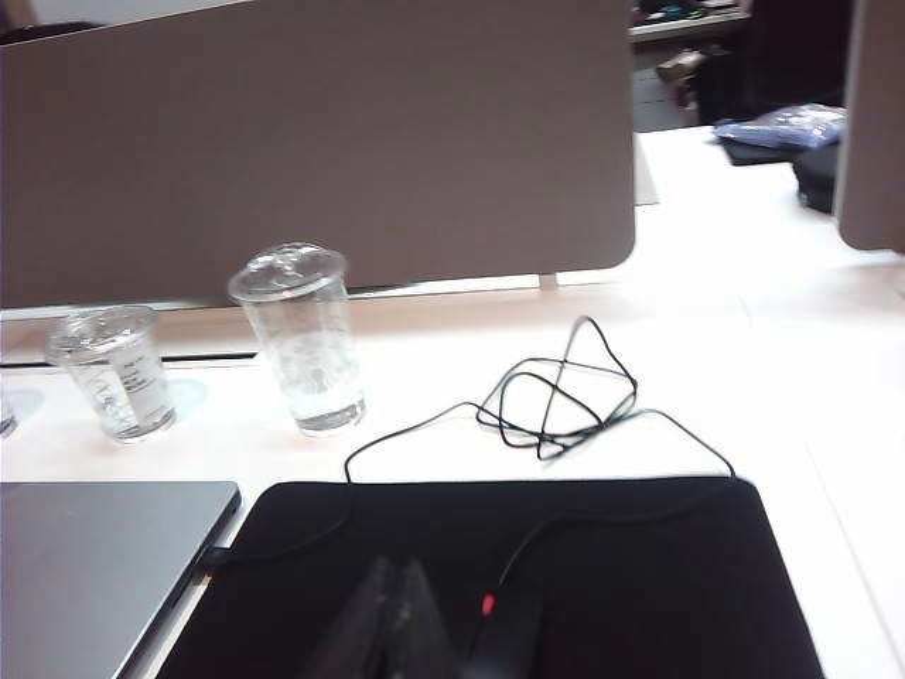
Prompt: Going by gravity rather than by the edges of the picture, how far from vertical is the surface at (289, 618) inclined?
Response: roughly 89°

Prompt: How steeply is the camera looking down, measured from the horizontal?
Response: roughly 28°

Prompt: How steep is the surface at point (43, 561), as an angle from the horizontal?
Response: roughly 2°

